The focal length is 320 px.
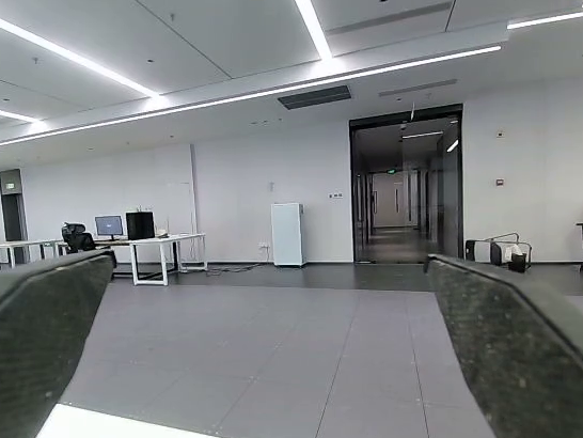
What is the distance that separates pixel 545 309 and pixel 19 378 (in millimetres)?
95

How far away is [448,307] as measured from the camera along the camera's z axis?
0.085 m

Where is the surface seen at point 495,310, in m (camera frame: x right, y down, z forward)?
(0.042, 0.019, 0.068)

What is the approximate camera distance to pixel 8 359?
0.052 meters

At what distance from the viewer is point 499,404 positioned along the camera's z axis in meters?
0.066

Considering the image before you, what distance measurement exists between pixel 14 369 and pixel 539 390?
9.2 centimetres

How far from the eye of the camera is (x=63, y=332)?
0.227 feet

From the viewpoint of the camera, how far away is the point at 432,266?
93mm

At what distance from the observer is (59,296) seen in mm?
69

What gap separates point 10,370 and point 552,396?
0.303 ft

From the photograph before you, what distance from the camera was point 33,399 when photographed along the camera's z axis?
58 mm

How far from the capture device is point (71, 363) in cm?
7.2

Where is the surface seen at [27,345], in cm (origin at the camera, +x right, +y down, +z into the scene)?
(-5.0, 2.4, 5.7)

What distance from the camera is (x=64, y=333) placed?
2.74 inches

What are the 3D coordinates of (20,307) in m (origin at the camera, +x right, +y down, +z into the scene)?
(-0.050, 0.016, 0.057)
